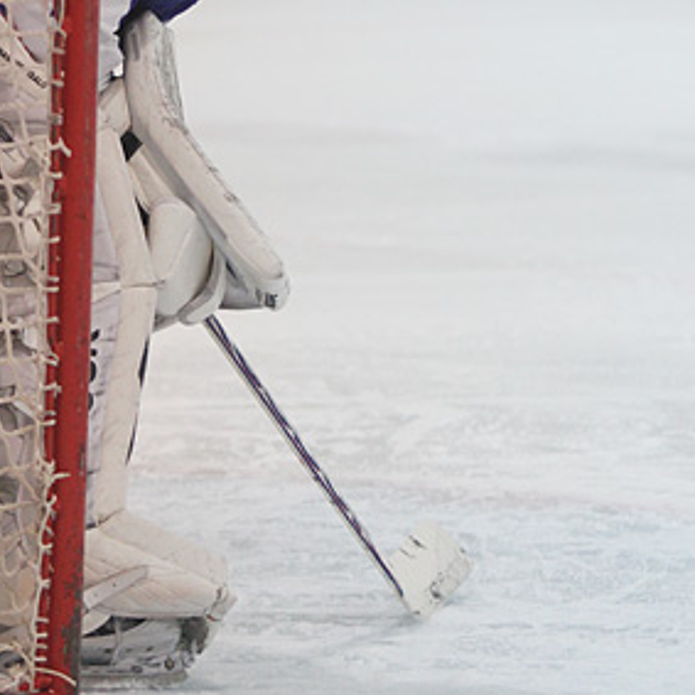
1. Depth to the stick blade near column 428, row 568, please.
146.1 inches
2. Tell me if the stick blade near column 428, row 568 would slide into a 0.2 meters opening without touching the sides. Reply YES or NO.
YES
